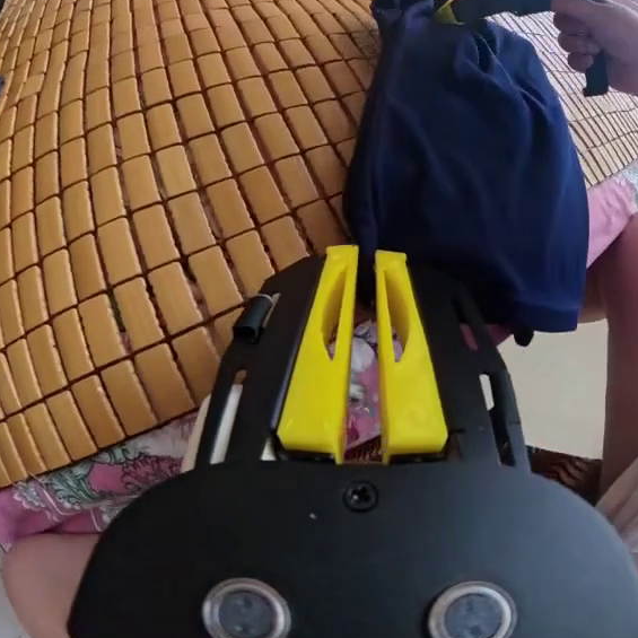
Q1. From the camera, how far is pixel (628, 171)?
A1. about 11.4 in

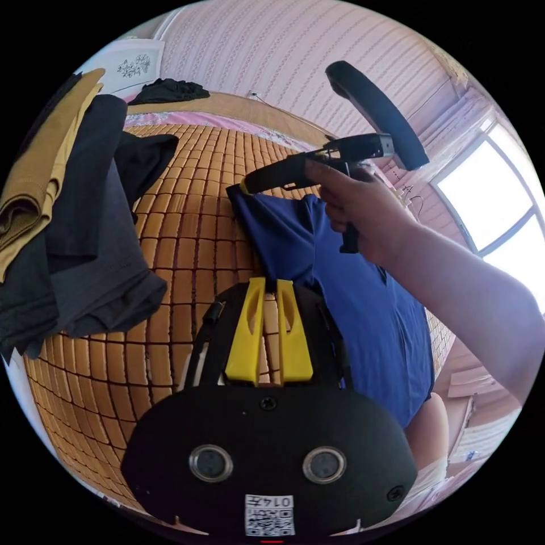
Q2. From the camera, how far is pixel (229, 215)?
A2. about 9.6 in

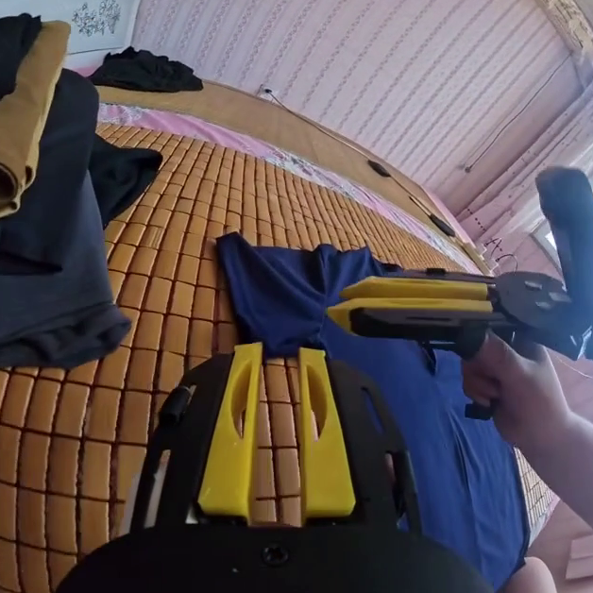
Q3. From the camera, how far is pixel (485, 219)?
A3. about 80.0 in

